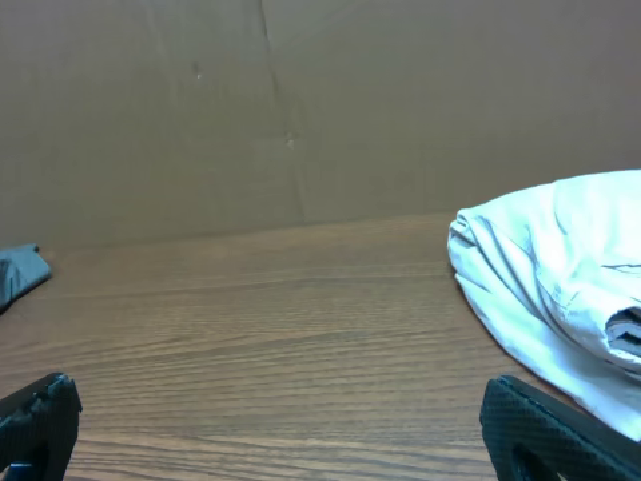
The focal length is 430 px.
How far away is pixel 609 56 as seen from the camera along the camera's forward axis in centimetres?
51.3

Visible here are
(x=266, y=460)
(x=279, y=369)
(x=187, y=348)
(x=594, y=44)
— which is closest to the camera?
(x=266, y=460)

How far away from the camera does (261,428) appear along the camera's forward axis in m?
0.32

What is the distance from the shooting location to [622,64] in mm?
516

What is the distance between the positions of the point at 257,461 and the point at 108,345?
23.4 centimetres

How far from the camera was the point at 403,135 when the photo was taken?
57.3 cm

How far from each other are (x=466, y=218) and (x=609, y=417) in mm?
220

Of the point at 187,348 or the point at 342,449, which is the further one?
the point at 187,348

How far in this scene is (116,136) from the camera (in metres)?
0.60

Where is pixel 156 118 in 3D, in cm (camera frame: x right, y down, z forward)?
(-22.8, -17.0, 58.2)

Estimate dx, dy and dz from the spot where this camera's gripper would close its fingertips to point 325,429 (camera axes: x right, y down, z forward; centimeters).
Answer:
(1.2, 10.2, 22.1)

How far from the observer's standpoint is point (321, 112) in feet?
1.85

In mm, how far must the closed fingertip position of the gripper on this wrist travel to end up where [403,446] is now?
235

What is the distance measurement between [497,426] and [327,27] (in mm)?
514

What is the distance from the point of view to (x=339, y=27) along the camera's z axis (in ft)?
1.69

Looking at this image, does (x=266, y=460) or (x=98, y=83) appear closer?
(x=266, y=460)

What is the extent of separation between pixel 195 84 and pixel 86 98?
0.535 feet

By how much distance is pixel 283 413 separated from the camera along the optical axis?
0.33 m

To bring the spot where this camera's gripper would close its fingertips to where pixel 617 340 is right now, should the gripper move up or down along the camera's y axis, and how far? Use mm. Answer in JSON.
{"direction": "down", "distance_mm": 24}

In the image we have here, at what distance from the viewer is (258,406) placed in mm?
342

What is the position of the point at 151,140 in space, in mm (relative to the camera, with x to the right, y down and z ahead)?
(-242, -142, 598)

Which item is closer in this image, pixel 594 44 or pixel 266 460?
pixel 266 460

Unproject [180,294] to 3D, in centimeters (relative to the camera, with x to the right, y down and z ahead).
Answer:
(-17.1, 6.6, 51.5)

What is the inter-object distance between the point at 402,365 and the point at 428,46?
0.37m

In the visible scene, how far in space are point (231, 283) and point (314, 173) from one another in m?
0.20

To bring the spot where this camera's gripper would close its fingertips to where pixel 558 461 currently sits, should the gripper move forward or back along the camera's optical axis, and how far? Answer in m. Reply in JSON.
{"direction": "back", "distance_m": 0.020}

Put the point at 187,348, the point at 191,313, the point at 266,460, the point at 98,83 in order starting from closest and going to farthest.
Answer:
the point at 266,460, the point at 187,348, the point at 191,313, the point at 98,83
